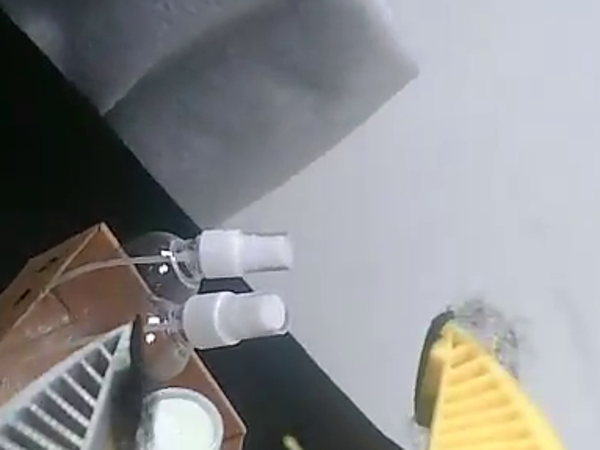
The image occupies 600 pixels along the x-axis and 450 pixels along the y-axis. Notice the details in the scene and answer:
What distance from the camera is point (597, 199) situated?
852 mm

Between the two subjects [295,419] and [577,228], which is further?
[577,228]

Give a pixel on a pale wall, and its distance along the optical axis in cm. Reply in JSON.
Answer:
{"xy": [588, 110], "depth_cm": 89.1}

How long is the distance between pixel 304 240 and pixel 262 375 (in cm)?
42.2

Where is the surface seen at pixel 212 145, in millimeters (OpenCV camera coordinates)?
(-66, -60, 532)

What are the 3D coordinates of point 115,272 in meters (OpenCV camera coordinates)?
(-0.091, 0.023, 0.344)

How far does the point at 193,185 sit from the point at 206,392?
0.21m

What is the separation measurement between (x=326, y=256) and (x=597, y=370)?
0.34 m

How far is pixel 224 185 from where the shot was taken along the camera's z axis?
1.868 feet

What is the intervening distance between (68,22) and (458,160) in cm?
60.0

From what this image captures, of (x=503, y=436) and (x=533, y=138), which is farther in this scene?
(x=533, y=138)

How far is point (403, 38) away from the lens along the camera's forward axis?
50.5 centimetres

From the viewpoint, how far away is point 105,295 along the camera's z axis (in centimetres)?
35.6

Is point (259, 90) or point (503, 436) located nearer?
point (503, 436)

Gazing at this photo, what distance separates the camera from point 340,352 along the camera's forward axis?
90.8 centimetres

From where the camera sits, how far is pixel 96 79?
47.2cm

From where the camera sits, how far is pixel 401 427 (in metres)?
0.85

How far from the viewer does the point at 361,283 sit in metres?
0.93
